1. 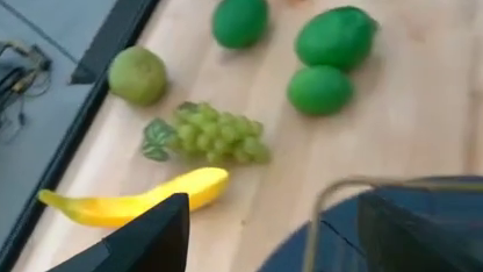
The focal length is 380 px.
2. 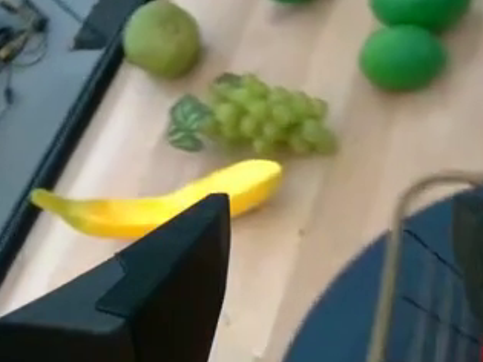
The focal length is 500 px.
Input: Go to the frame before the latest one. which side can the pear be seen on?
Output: Left.
